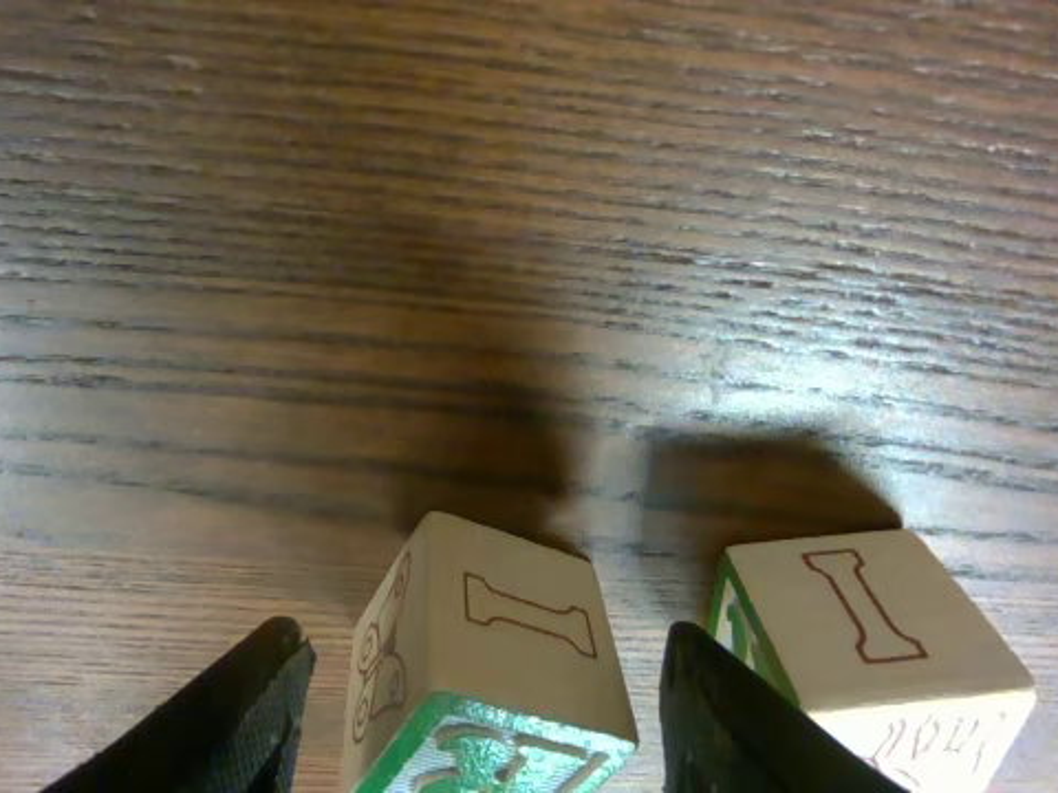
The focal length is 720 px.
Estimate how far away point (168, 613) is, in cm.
11.5
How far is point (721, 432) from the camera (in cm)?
10.2
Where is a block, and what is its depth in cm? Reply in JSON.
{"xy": [488, 690], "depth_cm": 8.0}
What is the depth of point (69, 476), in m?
0.099
